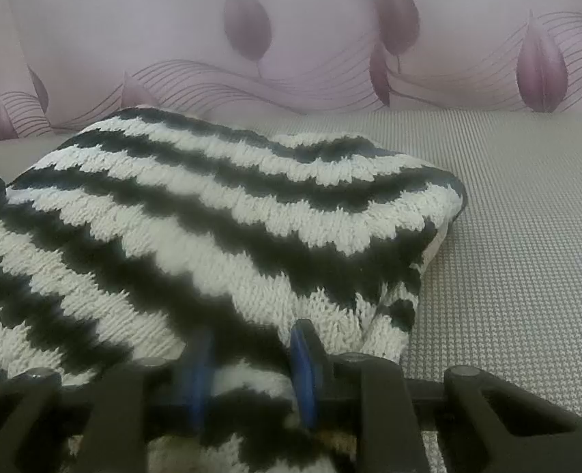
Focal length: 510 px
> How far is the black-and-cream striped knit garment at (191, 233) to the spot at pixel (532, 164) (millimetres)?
I'd say 282 millimetres.
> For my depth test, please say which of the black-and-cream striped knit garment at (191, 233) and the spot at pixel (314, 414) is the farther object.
The black-and-cream striped knit garment at (191, 233) is the farther one.
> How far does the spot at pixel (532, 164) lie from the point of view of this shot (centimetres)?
It's roughly 35.6 centimetres from the lens.
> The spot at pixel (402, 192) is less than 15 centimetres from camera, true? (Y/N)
N.
